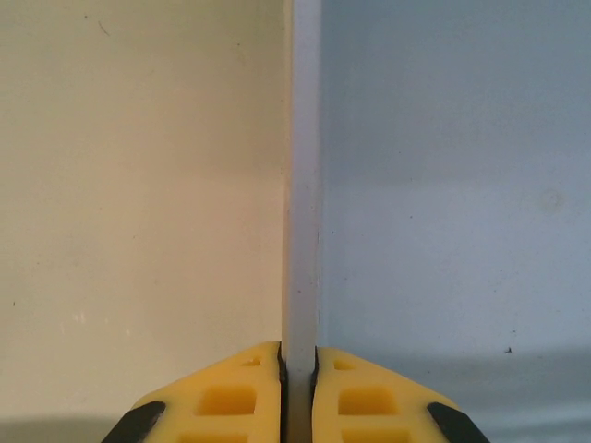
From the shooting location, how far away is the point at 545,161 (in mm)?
149

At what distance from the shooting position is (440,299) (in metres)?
0.15

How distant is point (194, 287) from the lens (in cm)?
15.6

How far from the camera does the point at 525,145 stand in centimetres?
14.9

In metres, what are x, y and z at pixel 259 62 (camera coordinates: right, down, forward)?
(-0.015, -0.068, 0.153)

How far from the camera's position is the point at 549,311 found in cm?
15.1

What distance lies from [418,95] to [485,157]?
3.8cm

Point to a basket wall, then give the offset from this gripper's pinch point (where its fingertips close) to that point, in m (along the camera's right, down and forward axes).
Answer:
(301, 184), offset (0.001, -0.044, -0.012)

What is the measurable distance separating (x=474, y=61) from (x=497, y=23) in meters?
0.02

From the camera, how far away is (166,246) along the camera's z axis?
15.6 cm

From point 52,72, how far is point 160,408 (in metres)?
0.16

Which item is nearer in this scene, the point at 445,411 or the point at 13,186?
the point at 445,411

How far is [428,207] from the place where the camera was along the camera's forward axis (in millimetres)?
151

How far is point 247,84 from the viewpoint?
0.504ft

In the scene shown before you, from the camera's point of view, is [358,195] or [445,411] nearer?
[445,411]

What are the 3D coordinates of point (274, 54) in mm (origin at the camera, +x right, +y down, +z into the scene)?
(-9, -71, 153)

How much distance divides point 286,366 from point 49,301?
0.13 meters
